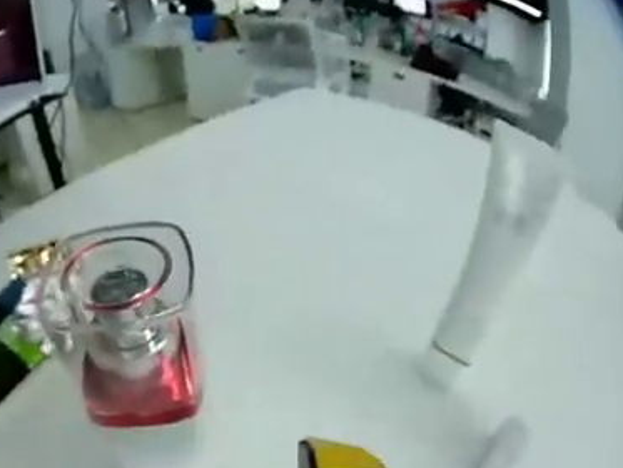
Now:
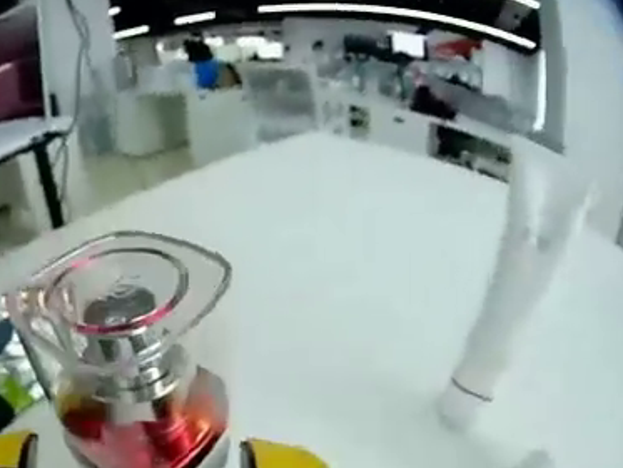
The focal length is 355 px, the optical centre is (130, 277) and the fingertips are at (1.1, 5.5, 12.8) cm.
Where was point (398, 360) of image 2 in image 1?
[381, 319]
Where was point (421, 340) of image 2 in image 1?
[405, 301]
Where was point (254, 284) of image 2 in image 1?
[243, 244]
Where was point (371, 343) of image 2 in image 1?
[355, 302]
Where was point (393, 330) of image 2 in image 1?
[377, 290]
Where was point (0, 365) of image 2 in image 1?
[12, 324]
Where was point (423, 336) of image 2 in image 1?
[407, 298]
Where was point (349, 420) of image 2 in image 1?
[332, 374]
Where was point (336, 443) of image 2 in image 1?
[318, 397]
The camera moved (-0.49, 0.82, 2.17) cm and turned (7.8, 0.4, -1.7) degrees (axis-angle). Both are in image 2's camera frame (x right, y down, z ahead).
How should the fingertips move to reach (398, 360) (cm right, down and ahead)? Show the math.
In image 1: (381, 319)
Lens distortion: too large to triangulate
Estimated depth: about 21.5 cm
Right of the camera: about 21.1 cm
Down from the camera: about 6.5 cm
Offset = (right, down, depth) - fingertips = (21.1, 6.5, 21.5) - (1.1, 5.5, 12.8) = (20.0, 1.0, 8.7) cm
Between the fingers? no
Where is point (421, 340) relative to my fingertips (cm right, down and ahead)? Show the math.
In image 1: (405, 301)
Lens distortion: too large to triangulate
Estimated depth: about 22.2 cm
Right of the camera: about 24.8 cm
Down from the camera: about 5.3 cm
Offset = (right, down, depth) - fingertips = (24.8, 5.3, 22.2) - (1.1, 5.5, 12.8) = (23.7, -0.2, 9.4) cm
Between the fingers? no
